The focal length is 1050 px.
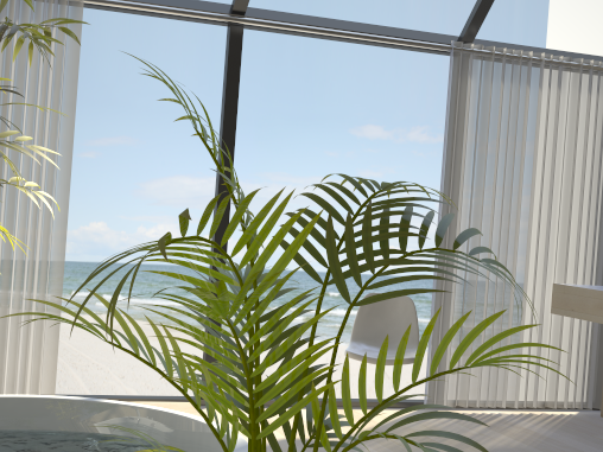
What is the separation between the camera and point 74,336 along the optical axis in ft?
51.1

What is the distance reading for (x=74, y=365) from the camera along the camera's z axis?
15.6m

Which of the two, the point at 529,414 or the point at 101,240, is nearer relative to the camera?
the point at 529,414

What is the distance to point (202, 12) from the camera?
5.41 meters

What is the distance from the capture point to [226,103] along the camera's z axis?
5.61m

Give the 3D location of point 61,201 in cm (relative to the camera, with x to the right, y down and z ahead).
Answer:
(-120, -13, 522)

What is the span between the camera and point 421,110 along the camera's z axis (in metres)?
16.4

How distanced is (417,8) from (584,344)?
10.8m

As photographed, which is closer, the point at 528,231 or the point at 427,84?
the point at 528,231

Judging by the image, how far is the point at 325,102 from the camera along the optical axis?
53.3 ft

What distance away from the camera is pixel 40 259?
522 centimetres

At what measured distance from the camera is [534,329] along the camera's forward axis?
623 centimetres

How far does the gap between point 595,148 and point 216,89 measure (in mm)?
10271

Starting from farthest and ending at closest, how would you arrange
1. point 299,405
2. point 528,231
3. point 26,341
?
point 528,231
point 26,341
point 299,405

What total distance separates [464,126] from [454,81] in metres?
0.26

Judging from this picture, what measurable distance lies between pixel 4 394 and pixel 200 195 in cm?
1138

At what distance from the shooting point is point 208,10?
5.53m

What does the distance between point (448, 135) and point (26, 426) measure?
2.82 m

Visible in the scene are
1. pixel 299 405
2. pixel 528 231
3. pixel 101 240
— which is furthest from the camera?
pixel 101 240

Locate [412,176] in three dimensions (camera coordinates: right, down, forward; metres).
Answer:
(1.72, -0.78, 16.39)

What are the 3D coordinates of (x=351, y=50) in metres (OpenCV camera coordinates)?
(0.78, -2.72, 16.29)

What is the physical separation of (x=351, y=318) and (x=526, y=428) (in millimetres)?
10665
